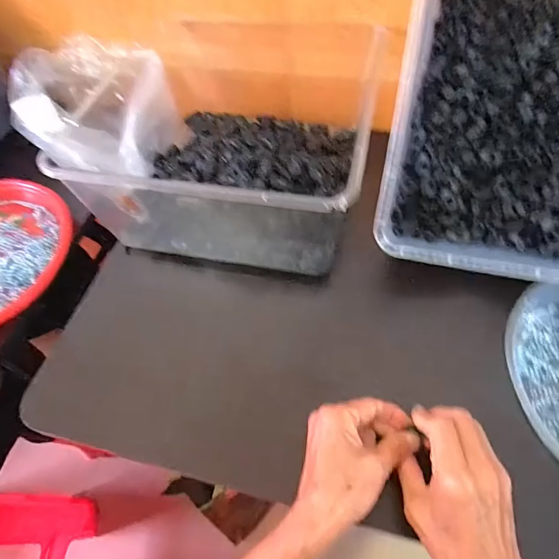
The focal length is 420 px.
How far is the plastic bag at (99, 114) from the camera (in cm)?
58.4
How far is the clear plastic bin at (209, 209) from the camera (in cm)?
51.2
